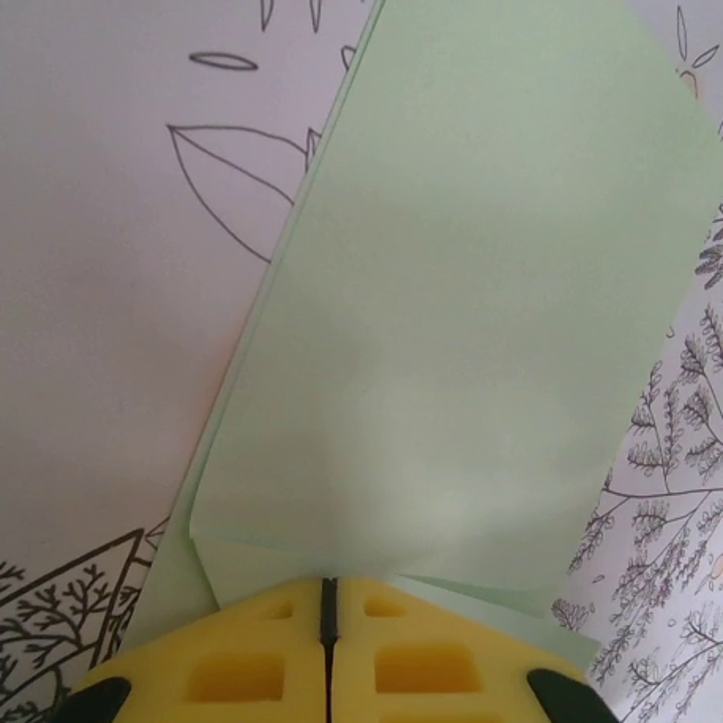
fingertips to the paper located at column 427, row 414: 3.3 cm
